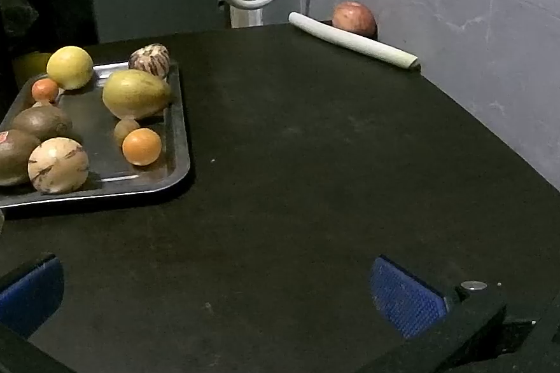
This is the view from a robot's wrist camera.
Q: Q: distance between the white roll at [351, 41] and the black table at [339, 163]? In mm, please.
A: 285 millimeters
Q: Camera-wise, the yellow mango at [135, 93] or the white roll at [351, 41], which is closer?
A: the yellow mango
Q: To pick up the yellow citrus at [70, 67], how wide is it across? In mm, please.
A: 56 millimeters
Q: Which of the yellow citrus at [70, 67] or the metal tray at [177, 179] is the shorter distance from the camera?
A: the metal tray
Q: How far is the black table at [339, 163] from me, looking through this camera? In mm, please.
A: 414 millimeters
